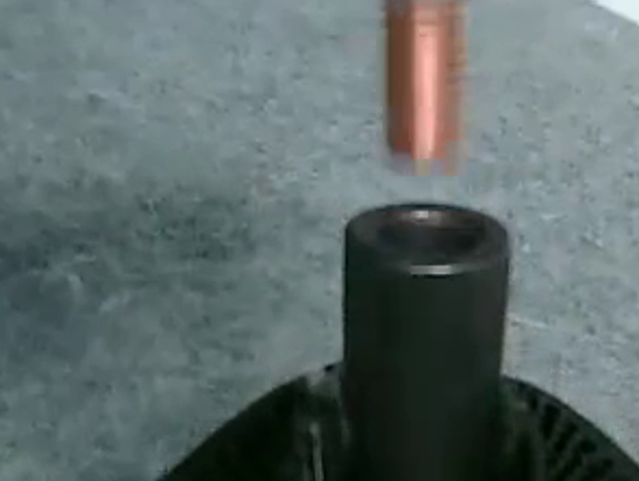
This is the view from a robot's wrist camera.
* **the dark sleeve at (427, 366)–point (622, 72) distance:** 15 in
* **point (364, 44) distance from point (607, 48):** 5 in
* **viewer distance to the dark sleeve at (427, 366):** 4 in
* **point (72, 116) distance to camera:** 16 in
